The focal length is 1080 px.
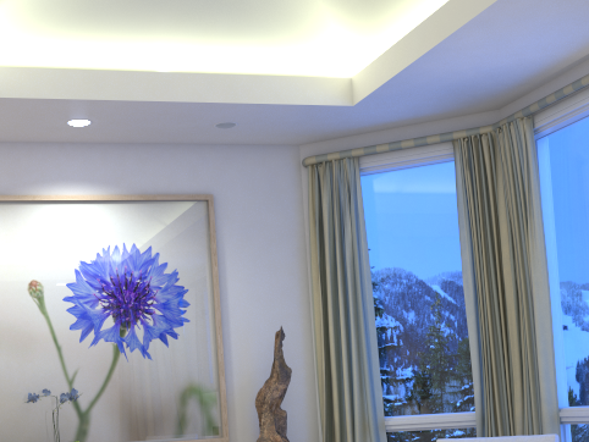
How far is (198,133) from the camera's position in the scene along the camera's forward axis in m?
6.25

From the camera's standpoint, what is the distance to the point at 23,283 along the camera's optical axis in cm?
597

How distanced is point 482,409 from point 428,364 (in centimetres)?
44

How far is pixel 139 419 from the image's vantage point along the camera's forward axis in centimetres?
605

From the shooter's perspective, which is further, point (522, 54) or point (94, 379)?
point (94, 379)

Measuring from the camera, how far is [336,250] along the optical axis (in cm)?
642

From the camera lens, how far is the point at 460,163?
6.26 meters

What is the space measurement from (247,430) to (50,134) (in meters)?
2.02

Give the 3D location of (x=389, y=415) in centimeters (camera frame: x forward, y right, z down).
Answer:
(633, 56, 115)

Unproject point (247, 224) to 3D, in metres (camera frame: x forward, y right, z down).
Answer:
(6.50, -0.28, 0.02)

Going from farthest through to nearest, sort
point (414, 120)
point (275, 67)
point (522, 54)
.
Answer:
point (414, 120), point (275, 67), point (522, 54)

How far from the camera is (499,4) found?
462cm

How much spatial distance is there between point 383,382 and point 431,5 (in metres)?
2.24

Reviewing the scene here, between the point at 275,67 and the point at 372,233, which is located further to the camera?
the point at 372,233

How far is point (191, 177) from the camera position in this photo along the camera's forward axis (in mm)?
6435

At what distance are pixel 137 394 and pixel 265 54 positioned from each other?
79.0 inches

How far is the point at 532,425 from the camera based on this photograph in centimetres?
577

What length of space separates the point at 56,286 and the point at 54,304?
0.34 feet

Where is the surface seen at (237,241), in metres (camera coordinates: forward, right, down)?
(6.46, -0.34, 0.12)

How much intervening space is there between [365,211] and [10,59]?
7.44ft

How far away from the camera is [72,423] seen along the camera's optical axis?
5.92 meters

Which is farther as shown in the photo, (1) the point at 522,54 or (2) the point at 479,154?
(2) the point at 479,154

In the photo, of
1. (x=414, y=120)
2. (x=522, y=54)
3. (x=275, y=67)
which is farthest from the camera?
(x=414, y=120)
